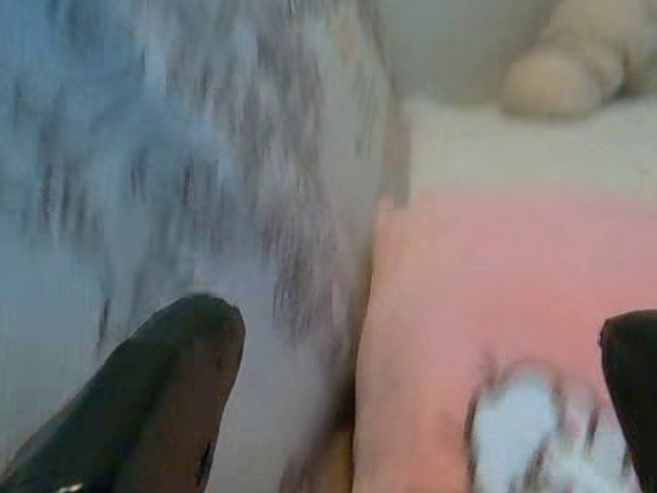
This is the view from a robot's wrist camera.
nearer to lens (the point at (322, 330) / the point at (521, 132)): The point at (322, 330).
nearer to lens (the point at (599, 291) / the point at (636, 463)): The point at (636, 463).
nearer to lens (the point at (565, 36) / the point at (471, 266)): The point at (471, 266).
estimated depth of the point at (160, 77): 189 mm.
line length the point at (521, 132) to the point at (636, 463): 935 mm.
